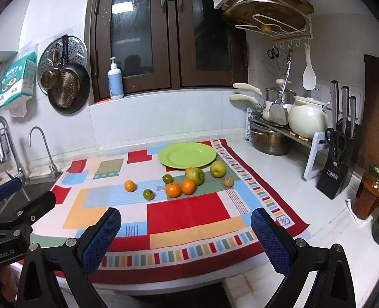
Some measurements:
From the lens, the surface at (184, 227) is about 31.6 cm away.
The camera is separated from the bare green plate near (187, 154) by 63.1 cm.
The small brown fruit near (228, 182) is more remote from the camera than the patchwork cloth near (184, 215) by 8.4 cm.
Of the two, the surface at (79, 174) and the surface at (161, 283), the one nearest the camera is the surface at (161, 283).
The segment joining the patchwork cloth near (184, 215) and the surface at (140, 83) has a length of 58.7 cm.
The depth of the pot rack near (281, 131) is 50.9 cm.
